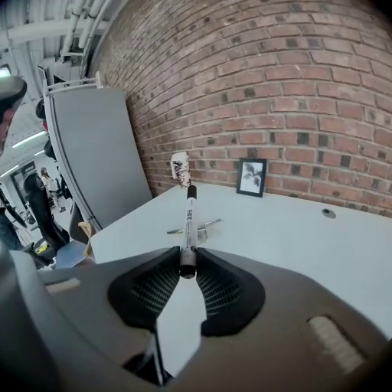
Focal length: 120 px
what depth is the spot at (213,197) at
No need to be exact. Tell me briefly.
Looks like 492 millimetres.
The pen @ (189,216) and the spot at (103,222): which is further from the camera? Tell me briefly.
Probably the spot at (103,222).
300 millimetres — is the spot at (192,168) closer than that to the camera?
no
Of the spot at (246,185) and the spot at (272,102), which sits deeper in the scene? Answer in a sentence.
The spot at (246,185) is the more distant one.
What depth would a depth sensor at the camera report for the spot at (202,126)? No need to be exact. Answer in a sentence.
It's roughly 488 millimetres from the lens.
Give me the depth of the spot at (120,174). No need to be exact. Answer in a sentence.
That's 705 millimetres.
